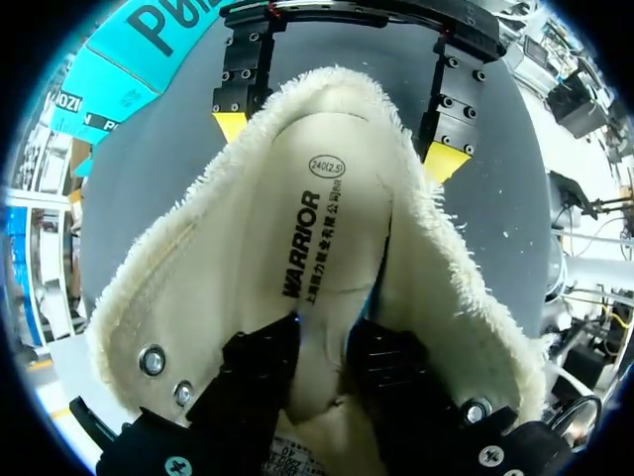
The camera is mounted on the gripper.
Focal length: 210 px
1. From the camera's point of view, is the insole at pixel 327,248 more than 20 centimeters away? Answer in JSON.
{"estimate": false}
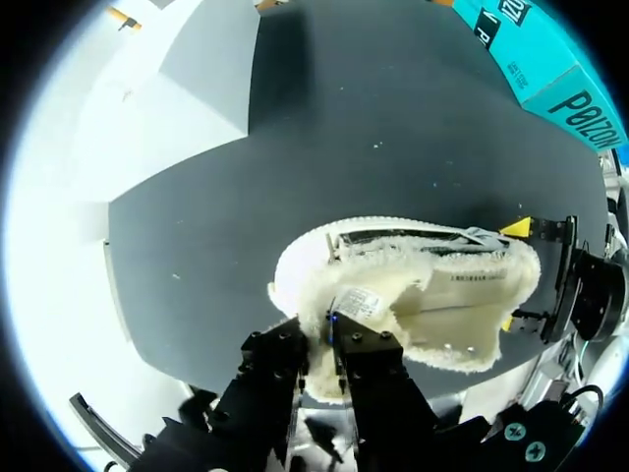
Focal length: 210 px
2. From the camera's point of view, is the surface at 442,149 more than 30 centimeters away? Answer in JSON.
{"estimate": false}
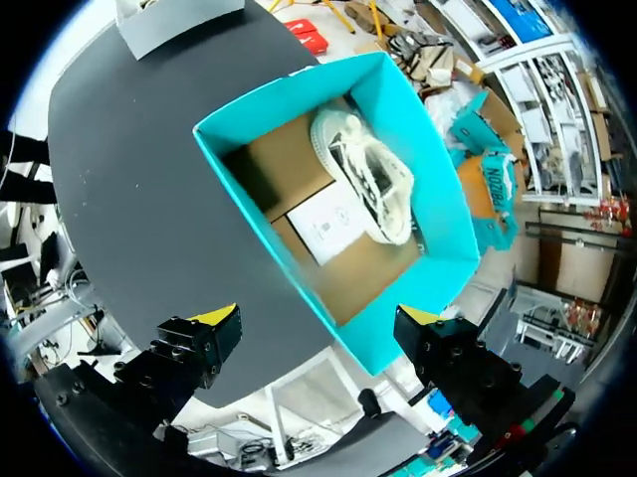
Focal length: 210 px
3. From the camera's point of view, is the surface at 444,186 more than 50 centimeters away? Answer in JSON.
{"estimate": false}
